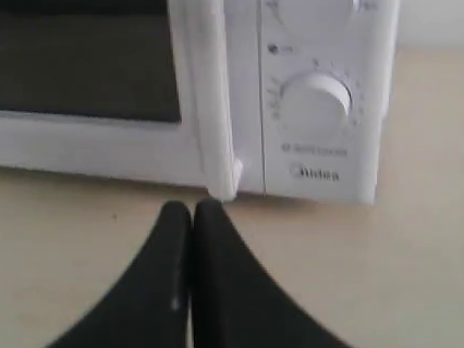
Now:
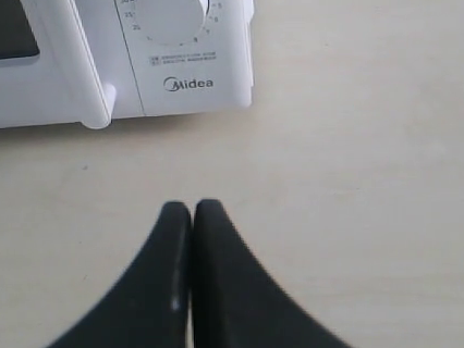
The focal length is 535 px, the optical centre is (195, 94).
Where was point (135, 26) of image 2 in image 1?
[274, 115]
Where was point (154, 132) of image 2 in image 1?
[270, 210]
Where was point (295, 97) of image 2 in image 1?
[415, 201]
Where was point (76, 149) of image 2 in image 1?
hidden
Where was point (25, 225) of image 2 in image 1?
hidden
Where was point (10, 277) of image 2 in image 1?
hidden
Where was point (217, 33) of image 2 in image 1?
[352, 135]
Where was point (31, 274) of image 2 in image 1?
hidden
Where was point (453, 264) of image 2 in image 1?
out of view
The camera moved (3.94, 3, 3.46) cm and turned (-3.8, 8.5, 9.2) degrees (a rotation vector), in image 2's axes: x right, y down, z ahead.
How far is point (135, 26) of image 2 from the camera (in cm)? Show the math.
Same point in image 1: (274, 115)
Lens distortion: small
With the camera's turn undone = (274, 115) rotated by (3.8, -8.5, -9.2) degrees = (194, 73)
Shift in x = 194 − 135 = 59 px
Pixels from centre = 194 − 195 = -1 px
Depth = (focal length × move right − pixels from centre × move ahead) ÷ shift = (535 × 3.94 − (-1) × 3.46) ÷ 59 = (2107.9 − (-3.46)) ÷ 59 = 2111.36 ÷ 59 = 35.8 cm
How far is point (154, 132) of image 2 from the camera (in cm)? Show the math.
Same point in image 1: (270, 210)
Lens distortion: small
With the camera's turn undone = (270, 210) rotated by (3.8, -8.5, -9.2) degrees = (204, 165)
Shift in x = 204 − 154 = 50 px
Pixels from centre = 204 − 195 = 9 px
Depth = (focal length × move right − pixels from centre × move ahead) ÷ shift = (535 × 3.94 − 9 × 3.46) ÷ 50 = (2107.9 − 31.14) ÷ 50 = 2076.76 ÷ 50 = 41.5 cm
